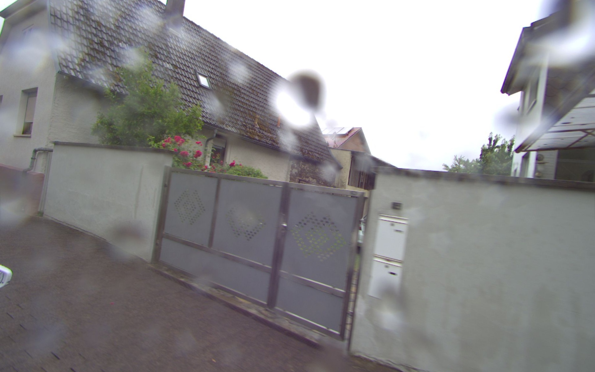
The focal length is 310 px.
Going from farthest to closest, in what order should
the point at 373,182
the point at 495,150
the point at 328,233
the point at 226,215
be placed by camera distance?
1. the point at 495,150
2. the point at 373,182
3. the point at 226,215
4. the point at 328,233

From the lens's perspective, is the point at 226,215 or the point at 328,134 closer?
the point at 226,215

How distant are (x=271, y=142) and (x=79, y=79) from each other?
7.22m

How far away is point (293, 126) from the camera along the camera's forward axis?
55.0 feet

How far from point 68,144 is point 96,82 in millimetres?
1985

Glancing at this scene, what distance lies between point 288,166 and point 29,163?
374 inches

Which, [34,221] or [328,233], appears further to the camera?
[34,221]

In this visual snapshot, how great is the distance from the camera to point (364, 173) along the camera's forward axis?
19234 mm

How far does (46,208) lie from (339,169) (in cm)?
1364

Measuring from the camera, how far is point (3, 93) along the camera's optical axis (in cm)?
1037

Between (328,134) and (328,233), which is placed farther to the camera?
(328,134)

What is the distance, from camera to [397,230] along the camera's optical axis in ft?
9.78

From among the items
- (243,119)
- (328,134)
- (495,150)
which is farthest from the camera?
(328,134)

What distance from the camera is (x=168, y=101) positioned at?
23.2 feet

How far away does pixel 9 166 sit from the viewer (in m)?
9.30

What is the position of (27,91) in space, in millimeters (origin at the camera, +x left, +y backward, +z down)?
(8131, -9165, -2953)

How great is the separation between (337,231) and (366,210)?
56.9 ft

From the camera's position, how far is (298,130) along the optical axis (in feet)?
55.5

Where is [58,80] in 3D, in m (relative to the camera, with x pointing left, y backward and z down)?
(6.13, -7.81, -2.80)

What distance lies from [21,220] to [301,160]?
10972 mm

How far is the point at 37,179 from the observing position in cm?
767

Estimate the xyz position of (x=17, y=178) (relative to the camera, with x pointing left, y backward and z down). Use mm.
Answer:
(7682, -8363, -419)

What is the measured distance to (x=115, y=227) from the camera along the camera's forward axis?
18.7 ft
